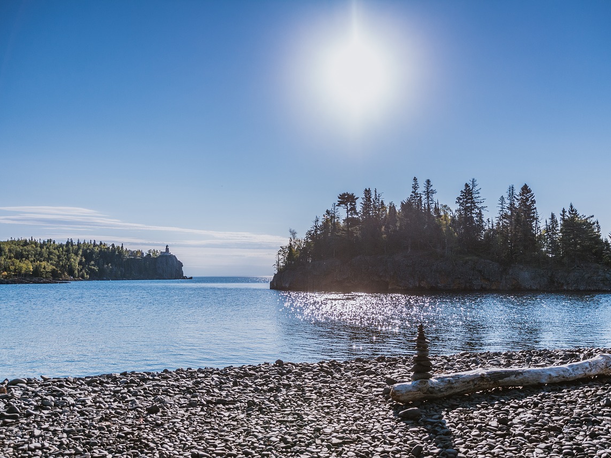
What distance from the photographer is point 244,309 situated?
180 feet

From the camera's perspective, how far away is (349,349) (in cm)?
2520

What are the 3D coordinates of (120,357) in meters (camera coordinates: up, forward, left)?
(-7.43, 21.89, 10.63)

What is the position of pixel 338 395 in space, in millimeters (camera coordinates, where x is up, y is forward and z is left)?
(-5499, 12663, -1089)

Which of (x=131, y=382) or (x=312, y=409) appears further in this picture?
(x=131, y=382)

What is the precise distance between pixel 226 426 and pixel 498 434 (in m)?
6.66

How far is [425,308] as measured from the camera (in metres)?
53.4

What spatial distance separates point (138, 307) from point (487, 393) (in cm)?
5650

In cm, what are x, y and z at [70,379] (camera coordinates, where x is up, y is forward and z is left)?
(-596, 1498, 923)

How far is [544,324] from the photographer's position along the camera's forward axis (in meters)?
37.0

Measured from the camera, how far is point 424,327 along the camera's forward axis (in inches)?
1383

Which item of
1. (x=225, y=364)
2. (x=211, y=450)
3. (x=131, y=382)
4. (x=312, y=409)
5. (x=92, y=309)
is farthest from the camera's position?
(x=92, y=309)

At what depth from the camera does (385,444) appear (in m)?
8.60

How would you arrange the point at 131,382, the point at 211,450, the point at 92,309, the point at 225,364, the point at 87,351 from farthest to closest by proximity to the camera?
the point at 92,309, the point at 87,351, the point at 225,364, the point at 131,382, the point at 211,450

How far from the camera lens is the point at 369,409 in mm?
11112

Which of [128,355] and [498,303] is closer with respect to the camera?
[128,355]

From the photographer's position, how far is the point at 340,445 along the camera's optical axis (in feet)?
28.4

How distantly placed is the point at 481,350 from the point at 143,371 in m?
19.5

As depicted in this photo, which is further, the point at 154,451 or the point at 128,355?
the point at 128,355

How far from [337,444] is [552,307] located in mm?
56210

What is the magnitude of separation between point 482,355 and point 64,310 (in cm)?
5485

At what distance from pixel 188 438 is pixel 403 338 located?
22713 mm

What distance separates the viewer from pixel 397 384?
38.3 feet
